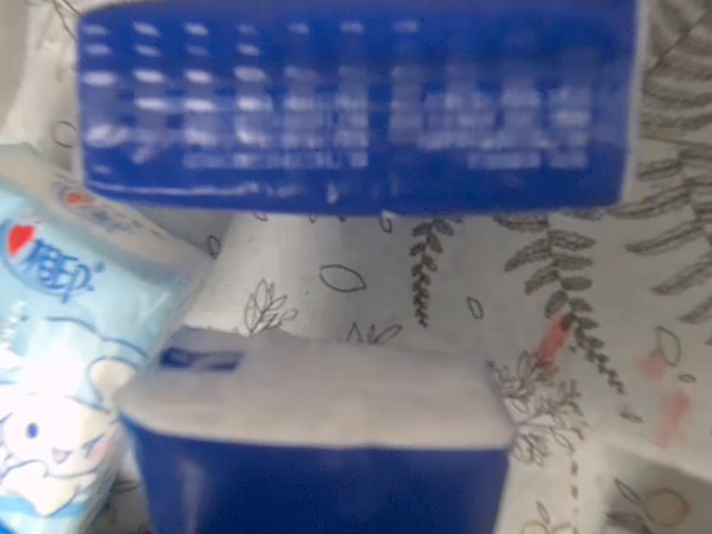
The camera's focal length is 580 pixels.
the dark blue tissue packet near [320, 505] observed depth ... 68 mm
the dark blue tissue packet near [320, 505] ↔ the point at [379, 14] distance ... 56 mm
camera depth of the point at [688, 532] ... 135 mm
distance camera to the point at [682, 147] ... 120 mm
nearest pick (the point at [530, 487], the point at [602, 131]) ... the point at [602, 131]
the point at [49, 517] z distance from camera ... 120 mm
